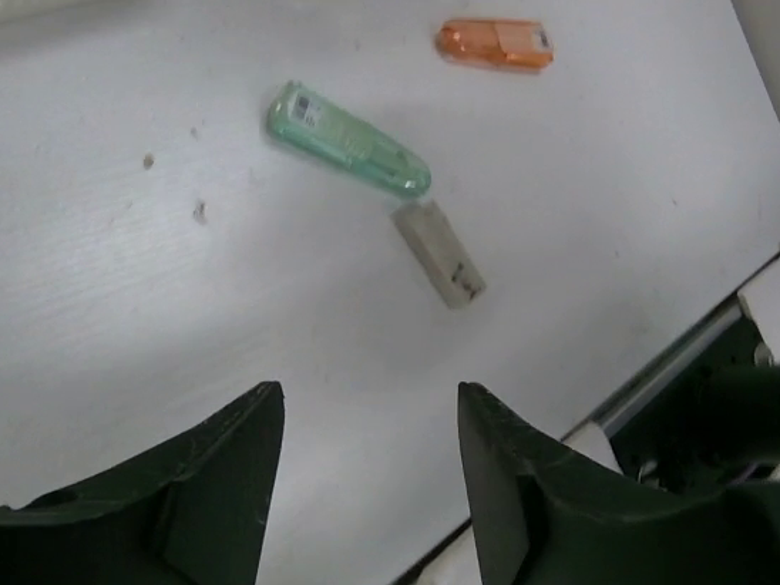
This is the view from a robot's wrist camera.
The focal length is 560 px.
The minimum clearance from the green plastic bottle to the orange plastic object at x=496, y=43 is 8 centimeters.
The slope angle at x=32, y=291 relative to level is 0 degrees.
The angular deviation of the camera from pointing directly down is 33 degrees.
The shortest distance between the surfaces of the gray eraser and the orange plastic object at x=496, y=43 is 10 centimeters.
